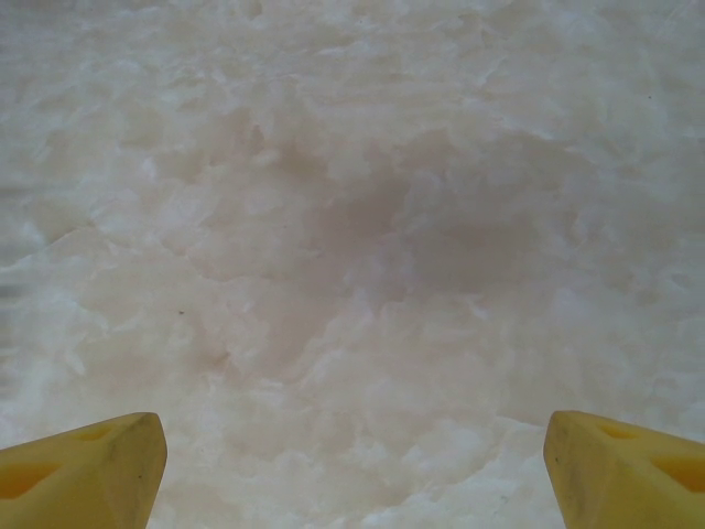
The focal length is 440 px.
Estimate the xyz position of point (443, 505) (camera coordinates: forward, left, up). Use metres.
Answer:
(0.212, -0.045, -0.116)

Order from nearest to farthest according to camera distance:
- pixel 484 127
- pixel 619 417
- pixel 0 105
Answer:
1. pixel 619 417
2. pixel 484 127
3. pixel 0 105

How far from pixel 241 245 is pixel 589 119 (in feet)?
0.77

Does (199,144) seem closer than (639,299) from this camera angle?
No

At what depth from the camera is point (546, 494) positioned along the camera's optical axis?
210 mm

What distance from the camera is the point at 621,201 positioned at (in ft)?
0.84

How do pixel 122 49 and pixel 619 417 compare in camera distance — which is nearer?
pixel 619 417

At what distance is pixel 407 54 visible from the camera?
11.82 inches

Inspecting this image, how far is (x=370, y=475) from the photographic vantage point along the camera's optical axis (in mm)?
219

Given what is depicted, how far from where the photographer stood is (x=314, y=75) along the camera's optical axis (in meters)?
0.30

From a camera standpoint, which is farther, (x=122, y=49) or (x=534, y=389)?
(x=122, y=49)

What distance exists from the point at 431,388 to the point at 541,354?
2.44 inches

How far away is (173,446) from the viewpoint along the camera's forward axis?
232 millimetres

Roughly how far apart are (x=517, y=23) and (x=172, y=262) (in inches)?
11.26

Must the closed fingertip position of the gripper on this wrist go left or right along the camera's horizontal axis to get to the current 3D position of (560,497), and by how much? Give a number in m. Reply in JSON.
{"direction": "right", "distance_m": 0.042}

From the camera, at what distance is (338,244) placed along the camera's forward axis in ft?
0.85

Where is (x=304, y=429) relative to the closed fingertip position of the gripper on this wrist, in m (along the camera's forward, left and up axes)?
(0.136, 0.026, -0.049)

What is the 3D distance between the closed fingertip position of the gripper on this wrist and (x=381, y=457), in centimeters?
14.3

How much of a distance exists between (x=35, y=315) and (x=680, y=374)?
1.204ft

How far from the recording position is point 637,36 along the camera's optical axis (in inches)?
11.56

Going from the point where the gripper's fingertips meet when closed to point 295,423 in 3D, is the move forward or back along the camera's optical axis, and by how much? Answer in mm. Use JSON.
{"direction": "forward", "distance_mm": 137}

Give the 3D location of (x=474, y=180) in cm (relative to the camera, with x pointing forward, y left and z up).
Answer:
(26.7, -7.5, 5.5)

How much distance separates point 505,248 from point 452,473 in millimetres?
126

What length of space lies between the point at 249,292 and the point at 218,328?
27 mm

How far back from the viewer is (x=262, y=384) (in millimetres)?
238

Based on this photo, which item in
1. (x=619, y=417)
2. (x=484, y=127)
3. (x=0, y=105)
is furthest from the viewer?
(x=0, y=105)

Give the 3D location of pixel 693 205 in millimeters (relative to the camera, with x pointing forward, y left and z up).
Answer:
(251, -200, 37)
